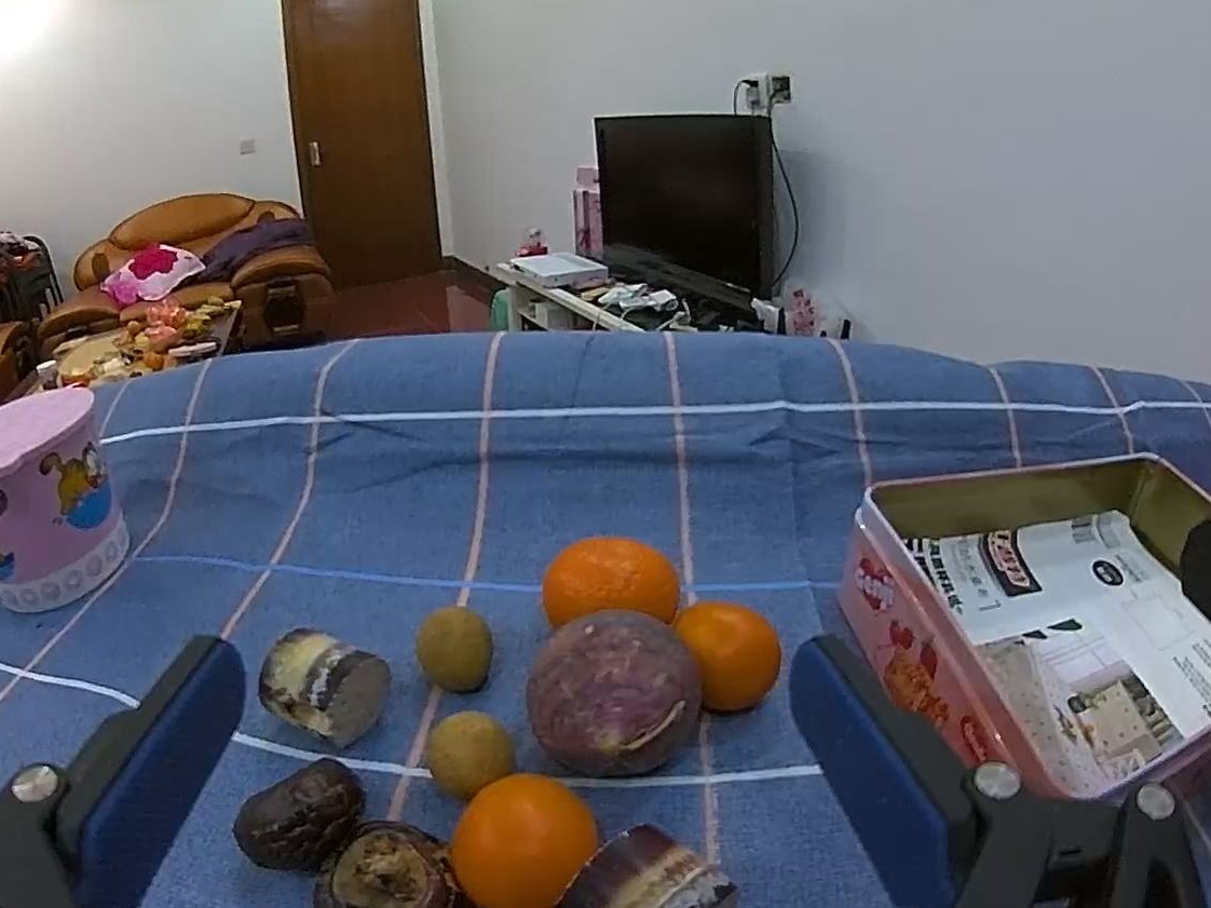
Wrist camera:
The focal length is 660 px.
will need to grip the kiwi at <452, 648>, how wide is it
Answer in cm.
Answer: 2.6 cm
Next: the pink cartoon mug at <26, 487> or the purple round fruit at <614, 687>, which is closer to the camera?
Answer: The purple round fruit
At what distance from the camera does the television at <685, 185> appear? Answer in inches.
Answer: 63.5 in
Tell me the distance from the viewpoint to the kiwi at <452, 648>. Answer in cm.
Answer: 21.0 cm
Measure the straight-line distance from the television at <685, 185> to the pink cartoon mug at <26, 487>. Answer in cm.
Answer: 169.7 cm
